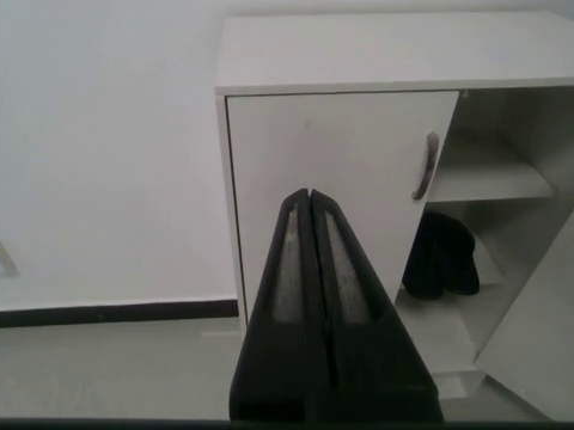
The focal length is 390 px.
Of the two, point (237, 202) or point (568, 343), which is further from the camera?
point (568, 343)

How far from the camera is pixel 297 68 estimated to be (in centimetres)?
35.4

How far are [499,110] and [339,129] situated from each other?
0.426 metres

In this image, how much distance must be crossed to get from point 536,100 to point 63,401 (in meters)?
1.016

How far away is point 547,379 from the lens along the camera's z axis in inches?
25.05

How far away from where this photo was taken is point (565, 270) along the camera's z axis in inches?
20.94

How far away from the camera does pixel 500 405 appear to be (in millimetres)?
821

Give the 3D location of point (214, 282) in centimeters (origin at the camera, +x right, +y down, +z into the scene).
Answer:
(-16.3, 15.2, 87.8)

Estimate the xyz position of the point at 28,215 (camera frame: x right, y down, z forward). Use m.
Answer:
(-0.479, 0.001, 0.710)

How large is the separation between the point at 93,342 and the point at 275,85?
0.814 metres

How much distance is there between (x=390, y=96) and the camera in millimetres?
351

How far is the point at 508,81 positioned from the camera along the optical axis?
1.161 feet

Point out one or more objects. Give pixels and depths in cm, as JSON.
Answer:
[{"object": "shelf", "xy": [488, 182], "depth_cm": 54.5}]

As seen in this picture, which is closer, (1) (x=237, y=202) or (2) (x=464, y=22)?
(1) (x=237, y=202)

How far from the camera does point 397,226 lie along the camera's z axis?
0.461m

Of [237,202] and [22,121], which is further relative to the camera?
[22,121]

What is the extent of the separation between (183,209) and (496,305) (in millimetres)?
580

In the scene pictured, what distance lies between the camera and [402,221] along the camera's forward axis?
0.457m
